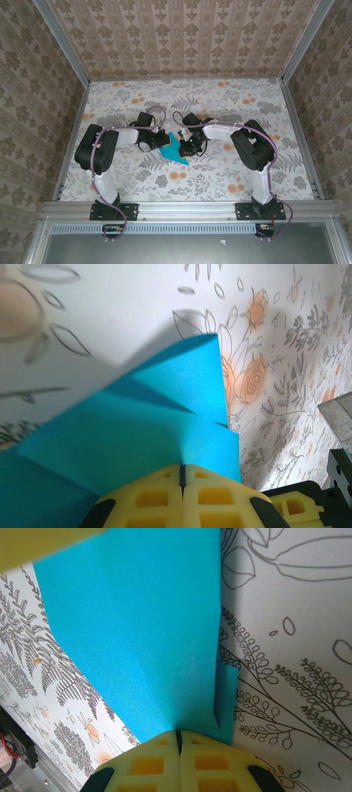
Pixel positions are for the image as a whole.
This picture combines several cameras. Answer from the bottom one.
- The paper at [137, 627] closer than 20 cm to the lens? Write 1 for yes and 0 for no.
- 1
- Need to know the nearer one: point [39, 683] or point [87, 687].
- point [87, 687]
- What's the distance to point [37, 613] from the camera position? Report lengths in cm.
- 12 cm
